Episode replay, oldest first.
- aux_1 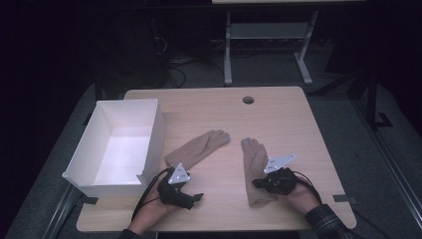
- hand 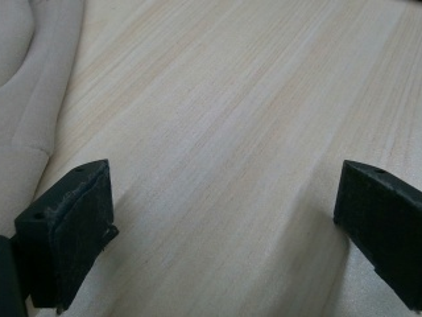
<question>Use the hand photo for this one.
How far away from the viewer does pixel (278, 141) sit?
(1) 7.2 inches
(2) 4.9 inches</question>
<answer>(2)</answer>
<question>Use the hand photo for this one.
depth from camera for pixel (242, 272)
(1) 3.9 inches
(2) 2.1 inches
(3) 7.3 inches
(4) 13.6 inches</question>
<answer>(1)</answer>
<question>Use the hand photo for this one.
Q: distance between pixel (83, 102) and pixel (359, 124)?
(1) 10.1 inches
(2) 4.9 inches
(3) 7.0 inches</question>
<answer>(2)</answer>
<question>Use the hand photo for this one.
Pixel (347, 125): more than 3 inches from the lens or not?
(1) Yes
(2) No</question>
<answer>(1)</answer>
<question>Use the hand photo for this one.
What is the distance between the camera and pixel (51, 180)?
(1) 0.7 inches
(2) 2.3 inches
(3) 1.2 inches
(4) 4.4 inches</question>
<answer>(4)</answer>
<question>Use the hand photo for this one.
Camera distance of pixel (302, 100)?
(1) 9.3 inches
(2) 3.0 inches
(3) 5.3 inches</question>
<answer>(3)</answer>
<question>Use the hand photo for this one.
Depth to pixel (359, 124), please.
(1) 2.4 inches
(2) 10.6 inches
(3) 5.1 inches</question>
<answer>(3)</answer>
